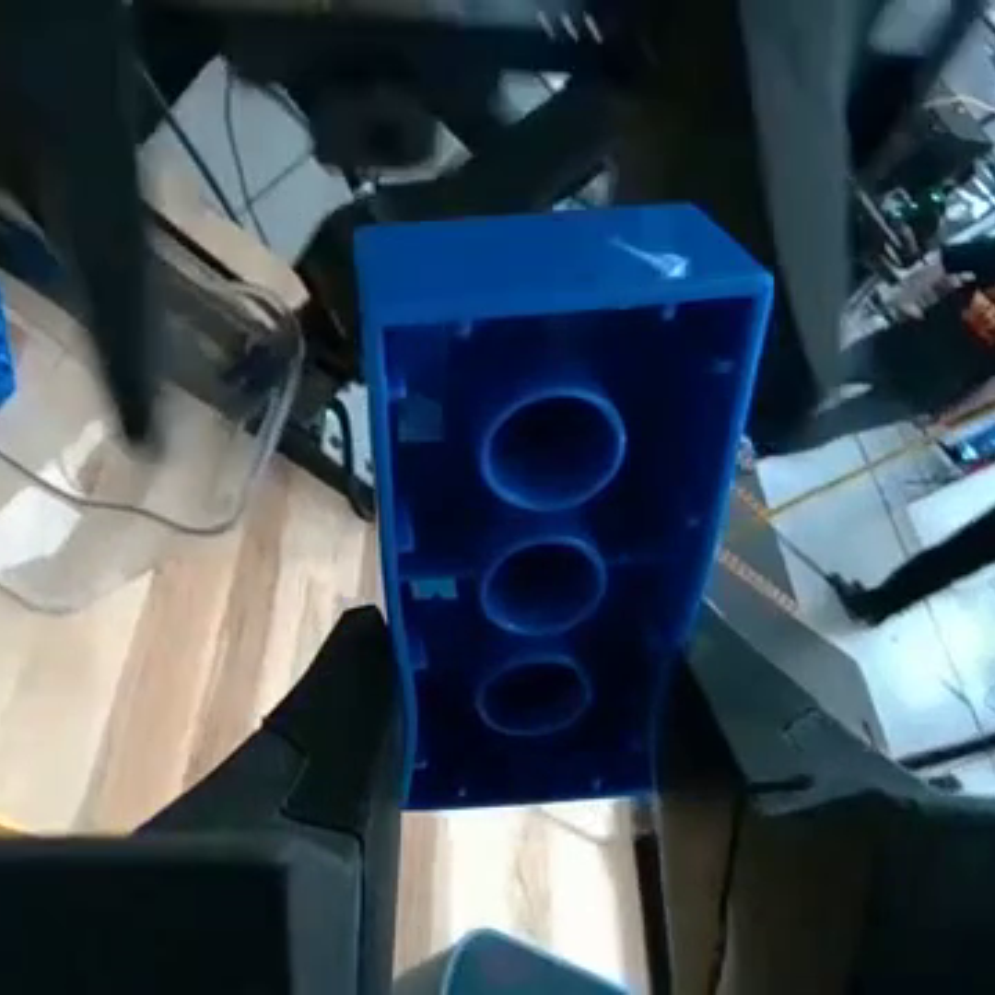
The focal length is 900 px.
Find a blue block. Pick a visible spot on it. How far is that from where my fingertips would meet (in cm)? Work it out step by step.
Where the fingertips would meet: at (478, 658), depth ≈ 10.9 cm
Blue block: at (562, 327), depth ≈ 7.3 cm
Ahead = object depth − fingertip depth = 7.3 − 10.9 = -3.6 cm
Right of the fingertips ≈ 0.3 cm
Down from the fingertips ≈ -3.3 cm
Total distance = √(ahead² + right² + down²) = √((-3.6)² + 0.3² + (-3.3)²) = 4.9 cm
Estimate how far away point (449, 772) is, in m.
0.099
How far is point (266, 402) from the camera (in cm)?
56.2
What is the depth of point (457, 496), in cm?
8.1
